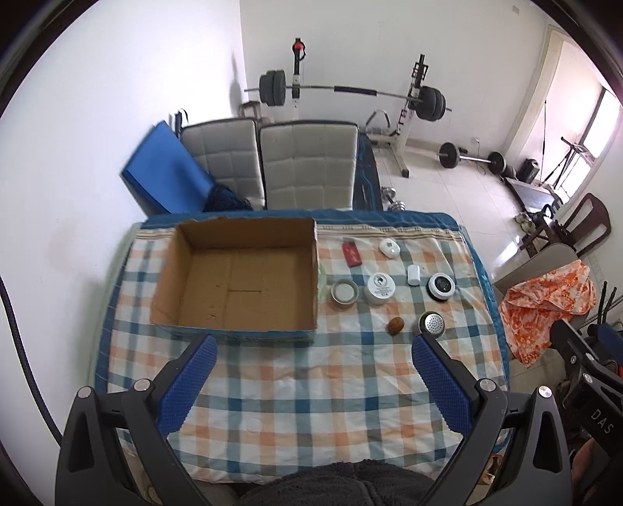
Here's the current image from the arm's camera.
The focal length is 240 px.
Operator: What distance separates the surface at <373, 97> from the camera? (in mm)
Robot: 1749 millimetres.
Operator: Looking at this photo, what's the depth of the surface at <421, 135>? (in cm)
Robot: 211.0 centimetres.
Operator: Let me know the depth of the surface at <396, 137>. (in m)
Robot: 2.015 metres.
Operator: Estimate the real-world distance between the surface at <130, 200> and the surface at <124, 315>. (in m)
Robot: 0.433 metres.
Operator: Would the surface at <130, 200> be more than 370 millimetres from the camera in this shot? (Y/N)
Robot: Y.
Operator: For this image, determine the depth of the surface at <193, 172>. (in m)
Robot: 0.910 metres.
